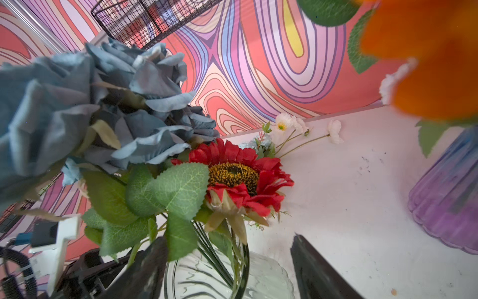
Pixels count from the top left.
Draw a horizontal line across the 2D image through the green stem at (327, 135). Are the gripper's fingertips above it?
no
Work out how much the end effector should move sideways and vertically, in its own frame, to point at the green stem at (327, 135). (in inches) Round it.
right 10 inches, down 3 inches
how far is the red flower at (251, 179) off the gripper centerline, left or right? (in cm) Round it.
right 2 centimetres
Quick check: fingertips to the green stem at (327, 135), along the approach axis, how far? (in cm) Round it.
34 centimetres
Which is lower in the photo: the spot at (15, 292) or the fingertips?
the spot at (15, 292)
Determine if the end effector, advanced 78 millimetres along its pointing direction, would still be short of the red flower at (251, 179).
no
